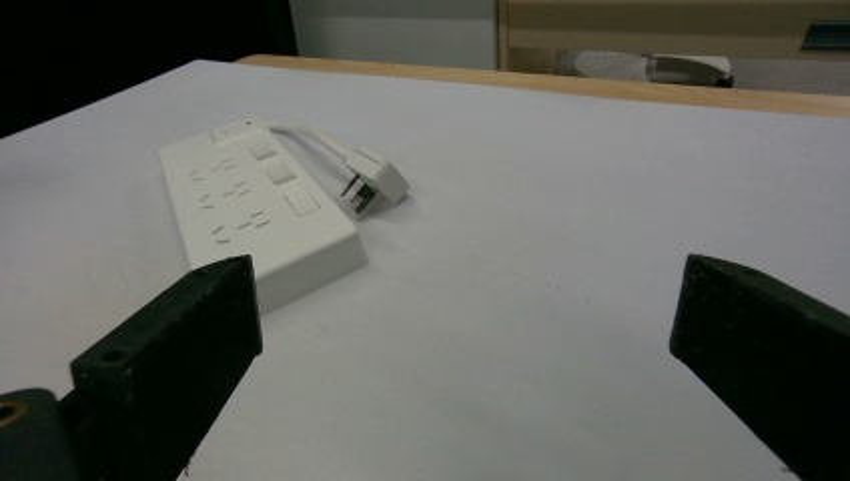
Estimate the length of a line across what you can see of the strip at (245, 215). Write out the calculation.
Real size: about 8.3 cm
Edge pixels: (185, 245), (315, 181)
Apparent size = sqrt((315 - 185)^2 + (245 - 181)^2) = 145 px
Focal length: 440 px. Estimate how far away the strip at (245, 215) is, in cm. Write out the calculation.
Depth = focal length * real size / apparent size = 440 * 8.3 / 145 = 25.2 cm
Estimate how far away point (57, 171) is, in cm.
40.3
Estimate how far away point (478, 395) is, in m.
0.176
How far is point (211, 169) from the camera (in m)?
0.311
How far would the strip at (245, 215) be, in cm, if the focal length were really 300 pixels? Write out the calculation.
Depth = focal length * real size / apparent size = 300 * 8.3 / 145 = 17.2 cm
